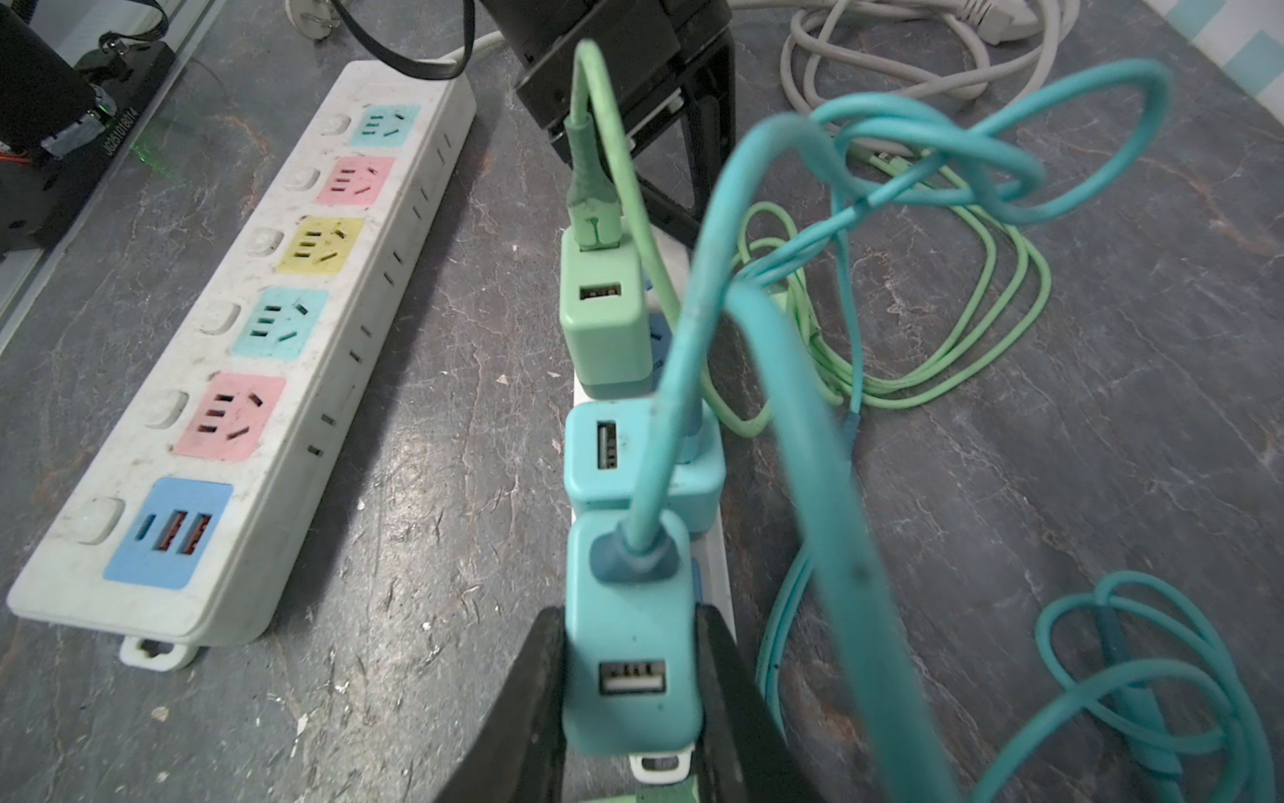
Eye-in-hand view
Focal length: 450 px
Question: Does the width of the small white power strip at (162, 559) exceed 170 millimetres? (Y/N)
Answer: N

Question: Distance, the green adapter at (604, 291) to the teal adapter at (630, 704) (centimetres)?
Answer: Just about 9.2 centimetres.

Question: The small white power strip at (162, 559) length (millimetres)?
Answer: 293 millimetres, roughly.

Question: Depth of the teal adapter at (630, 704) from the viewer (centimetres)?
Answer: Somewhere near 7.9 centimetres.

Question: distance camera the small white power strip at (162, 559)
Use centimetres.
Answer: The small white power strip at (162, 559) sits about 15.5 centimetres away.

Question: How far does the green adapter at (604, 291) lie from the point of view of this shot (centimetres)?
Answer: Depth: 12.8 centimetres.

